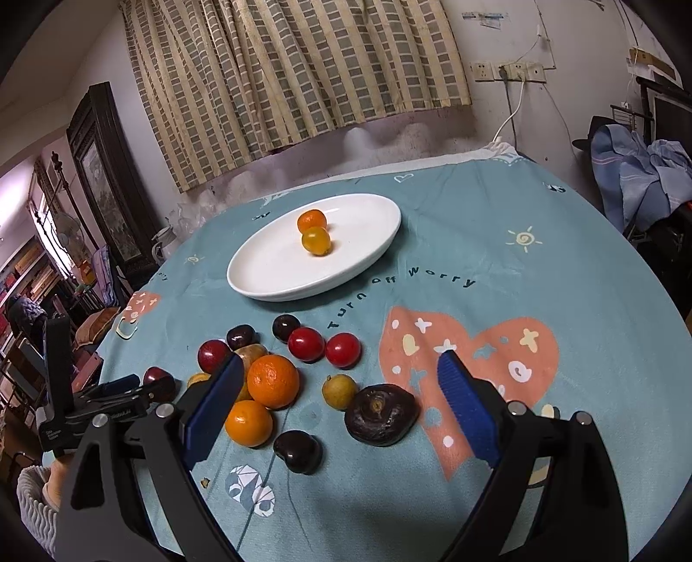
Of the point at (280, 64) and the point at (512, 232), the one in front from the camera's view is the point at (512, 232).
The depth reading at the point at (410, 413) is 5.9 inches.
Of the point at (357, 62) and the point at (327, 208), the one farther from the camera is the point at (357, 62).
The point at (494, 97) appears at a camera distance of 29.3 inches.
